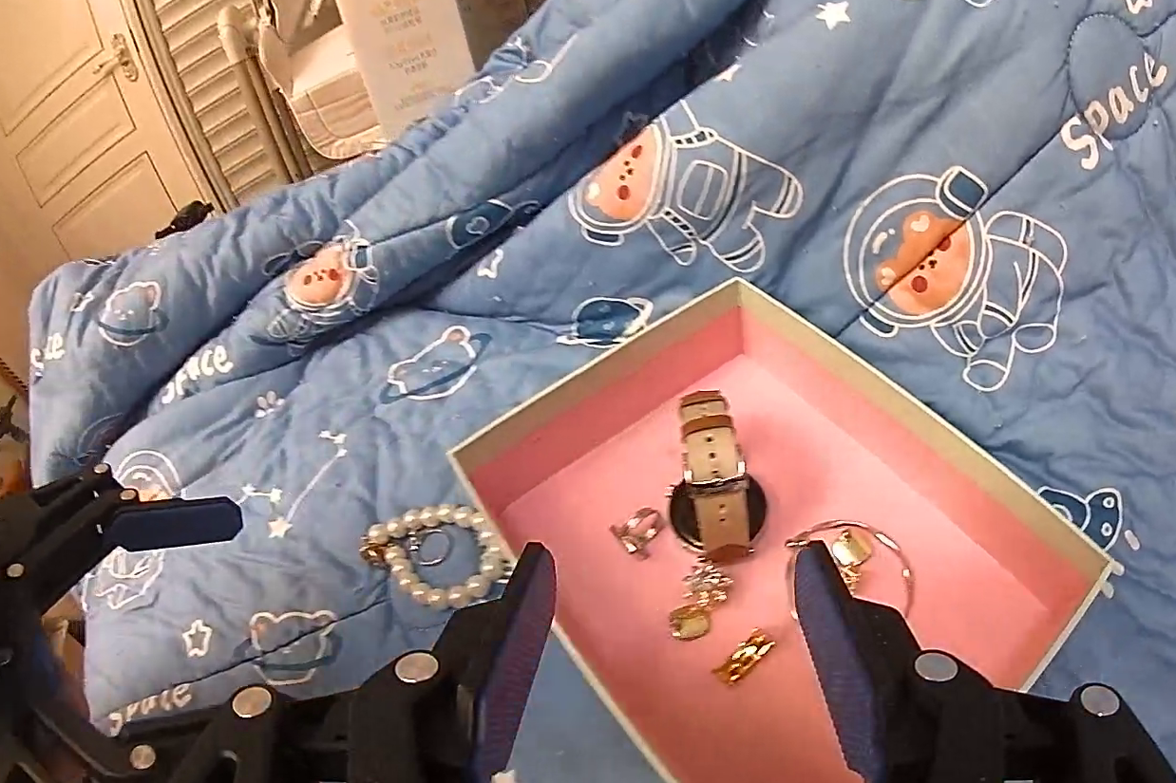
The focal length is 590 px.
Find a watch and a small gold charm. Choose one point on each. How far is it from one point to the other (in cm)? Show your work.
Watch: pixel (718, 486), depth ≈ 18.9 cm
Small gold charm: pixel (755, 644), depth ≈ 19.7 cm
Offset in the image plane ≈ 6.2 cm
Depth offset = 19.7 − 18.9 = 0.8 cm
Total distance = √(offset in the image plane² + depth offset²) = √(6.2² + 0.8²) = 6.3 cm
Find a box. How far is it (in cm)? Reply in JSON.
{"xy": [834, 438], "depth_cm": 25.5}
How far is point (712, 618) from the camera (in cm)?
21.0
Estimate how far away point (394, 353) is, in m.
0.321
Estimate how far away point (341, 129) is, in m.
0.946
